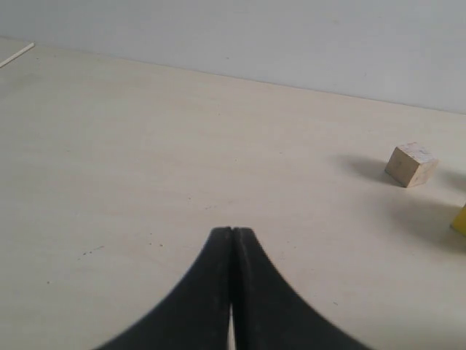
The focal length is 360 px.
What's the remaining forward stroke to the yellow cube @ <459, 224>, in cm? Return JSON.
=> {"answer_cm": 24.9}
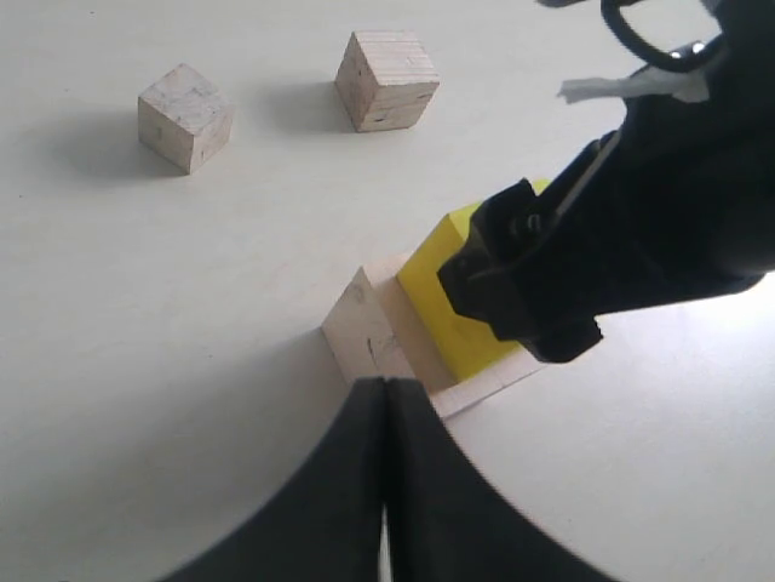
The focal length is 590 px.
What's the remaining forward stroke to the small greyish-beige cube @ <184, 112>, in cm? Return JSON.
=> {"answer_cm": 25.1}
